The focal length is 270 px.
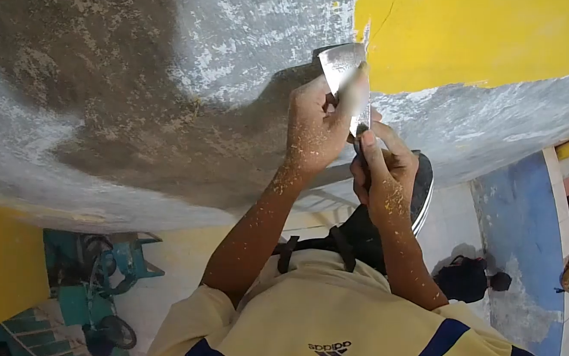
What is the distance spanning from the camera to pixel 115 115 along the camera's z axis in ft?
1.03

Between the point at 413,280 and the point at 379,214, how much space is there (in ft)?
0.43

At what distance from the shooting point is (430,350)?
0.19 m

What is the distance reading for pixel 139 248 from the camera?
245.2cm

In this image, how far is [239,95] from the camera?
1.076ft

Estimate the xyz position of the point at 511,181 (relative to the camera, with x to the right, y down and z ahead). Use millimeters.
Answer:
(2084, 78, 1789)

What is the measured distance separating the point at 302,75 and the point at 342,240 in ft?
1.35

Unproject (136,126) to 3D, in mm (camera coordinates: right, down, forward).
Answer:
(-233, -74, 360)

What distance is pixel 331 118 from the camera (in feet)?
0.85

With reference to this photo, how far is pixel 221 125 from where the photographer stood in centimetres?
41.0

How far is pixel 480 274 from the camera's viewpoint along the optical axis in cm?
185.8

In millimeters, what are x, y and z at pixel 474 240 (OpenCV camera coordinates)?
(2146, 785, 2410)

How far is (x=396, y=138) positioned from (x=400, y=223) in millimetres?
104

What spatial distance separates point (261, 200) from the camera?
315 millimetres

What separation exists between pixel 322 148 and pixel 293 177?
0.05m

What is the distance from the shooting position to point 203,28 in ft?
0.66
